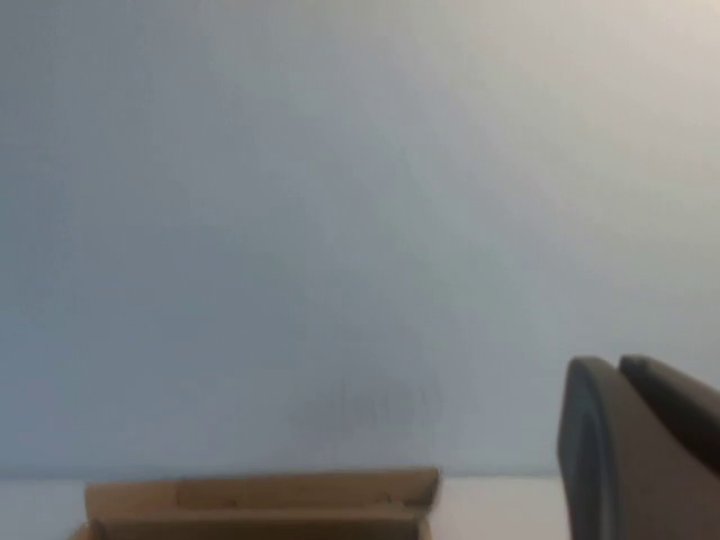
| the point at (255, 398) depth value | 87.1 centimeters |
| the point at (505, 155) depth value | 74.2 centimeters |
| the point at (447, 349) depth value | 81.8 centimeters |
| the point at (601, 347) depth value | 79.0 centimeters |
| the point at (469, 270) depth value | 78.4 centimeters |
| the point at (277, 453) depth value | 89.3 centimeters |
